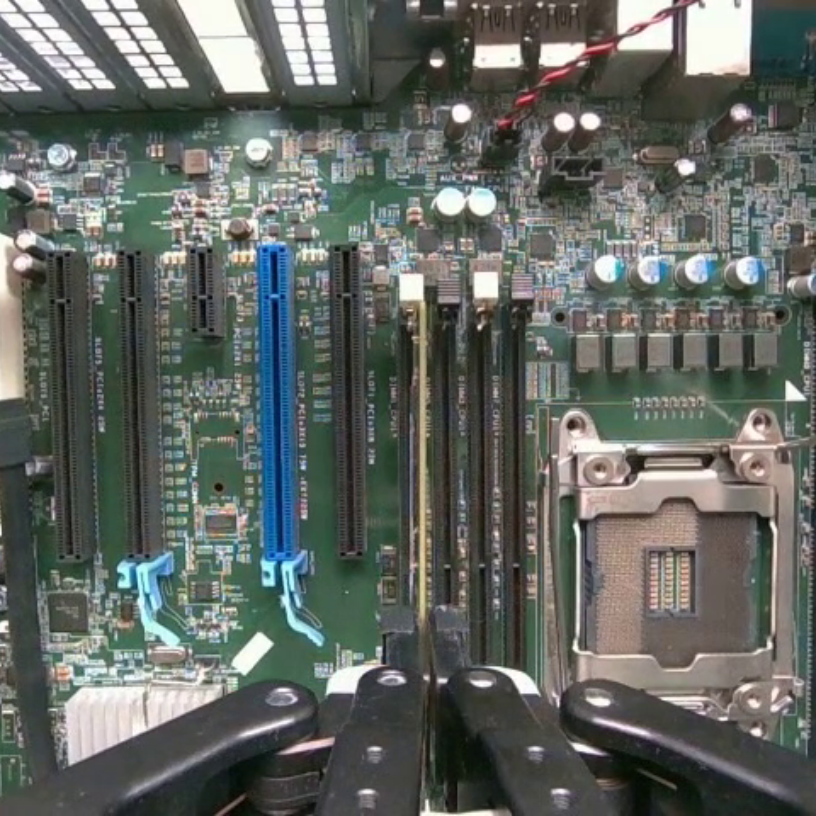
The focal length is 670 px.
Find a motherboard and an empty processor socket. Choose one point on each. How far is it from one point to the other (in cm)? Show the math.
Motherboard: pixel (203, 425), depth: about 20.1 cm
Empty processor socket: pixel (679, 572), depth: about 20.0 cm
Difference across the image: about 15.0 cm
Depth difference = 20.1 - 20.0 = 0.1 cm
Distance = sqrt(difference across the image^2 + depth difference^2) = sqrt(15.0^2 + 0.1^2) = 15.0 cm
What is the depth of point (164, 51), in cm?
16.5
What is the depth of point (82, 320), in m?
0.195
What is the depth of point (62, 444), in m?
0.195
